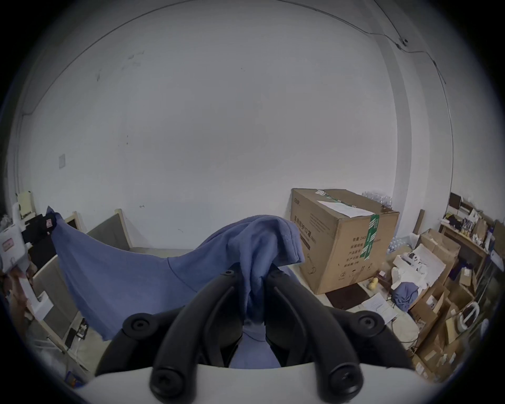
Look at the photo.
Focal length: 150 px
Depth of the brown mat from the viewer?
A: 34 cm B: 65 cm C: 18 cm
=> B: 65 cm
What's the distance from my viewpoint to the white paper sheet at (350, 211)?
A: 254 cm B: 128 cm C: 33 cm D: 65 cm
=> D: 65 cm
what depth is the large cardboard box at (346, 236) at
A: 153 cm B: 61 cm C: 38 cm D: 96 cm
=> B: 61 cm
